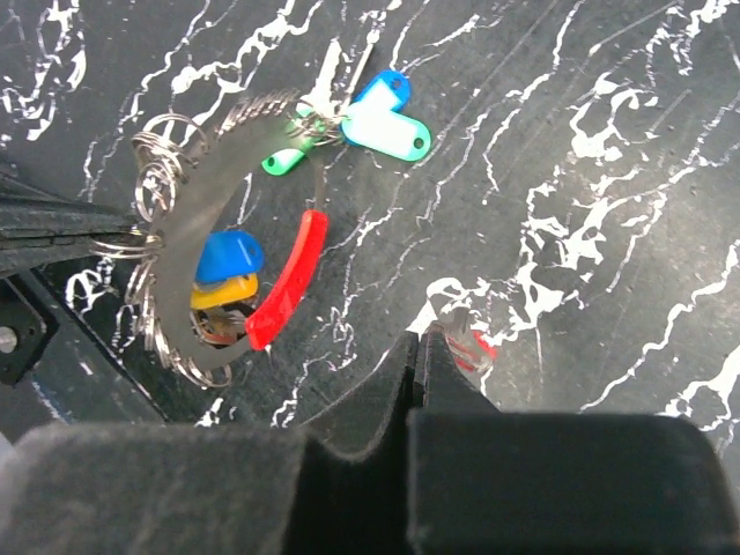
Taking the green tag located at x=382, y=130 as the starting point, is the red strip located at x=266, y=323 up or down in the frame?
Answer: down
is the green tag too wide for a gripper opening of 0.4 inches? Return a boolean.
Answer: True
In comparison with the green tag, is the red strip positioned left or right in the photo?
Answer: left
